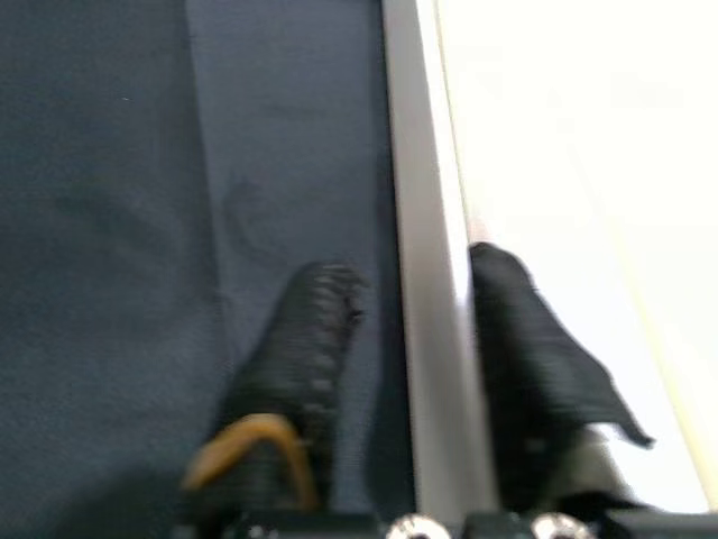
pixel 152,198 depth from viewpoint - 13.6 cm
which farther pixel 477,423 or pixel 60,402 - pixel 60,402
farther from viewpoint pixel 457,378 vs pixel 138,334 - pixel 138,334
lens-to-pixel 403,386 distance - 12.2 cm
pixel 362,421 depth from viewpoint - 11.6 cm
